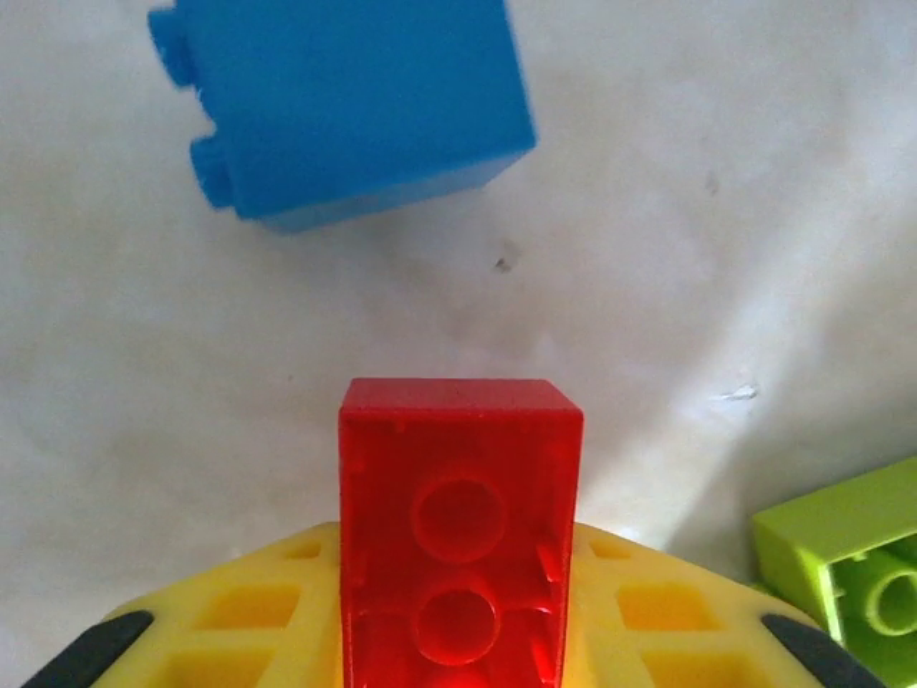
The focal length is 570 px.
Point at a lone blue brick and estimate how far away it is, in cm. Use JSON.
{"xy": [344, 108], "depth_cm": 6.8}
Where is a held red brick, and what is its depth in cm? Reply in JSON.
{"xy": [459, 516], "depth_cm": 7.2}
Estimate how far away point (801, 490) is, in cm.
12.1
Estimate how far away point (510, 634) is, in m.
0.07
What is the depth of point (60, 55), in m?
0.09
